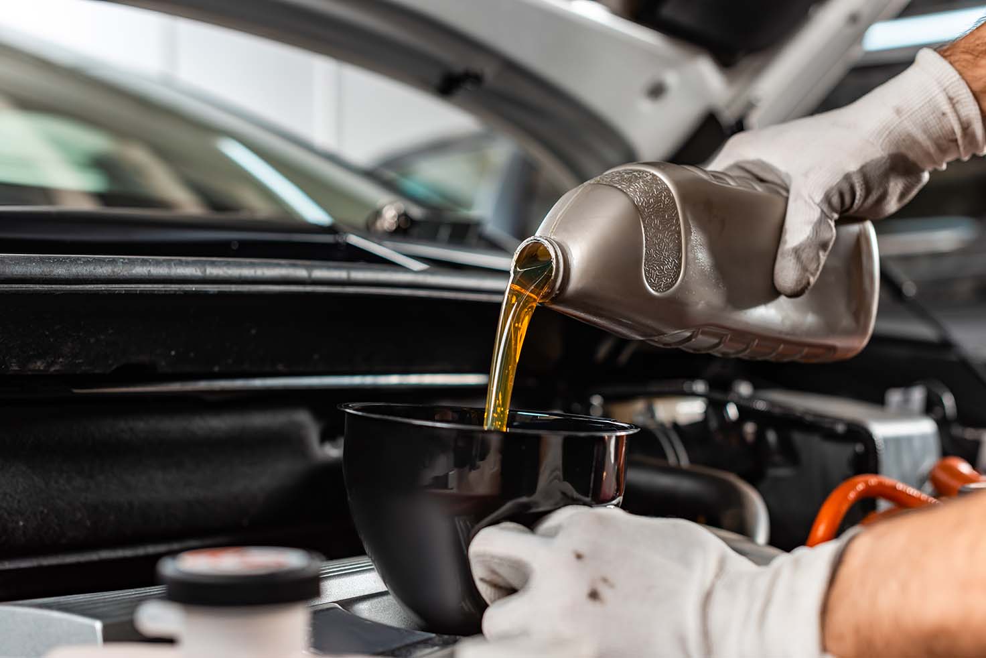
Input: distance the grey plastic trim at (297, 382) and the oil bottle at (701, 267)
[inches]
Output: 11.9 in
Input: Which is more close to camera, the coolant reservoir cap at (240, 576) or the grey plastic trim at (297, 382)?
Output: the coolant reservoir cap
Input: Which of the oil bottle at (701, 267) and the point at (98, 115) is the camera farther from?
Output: the point at (98, 115)
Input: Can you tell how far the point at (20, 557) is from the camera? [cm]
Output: 87.3 cm
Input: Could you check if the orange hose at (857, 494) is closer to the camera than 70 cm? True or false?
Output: false
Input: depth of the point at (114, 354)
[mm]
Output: 891 mm
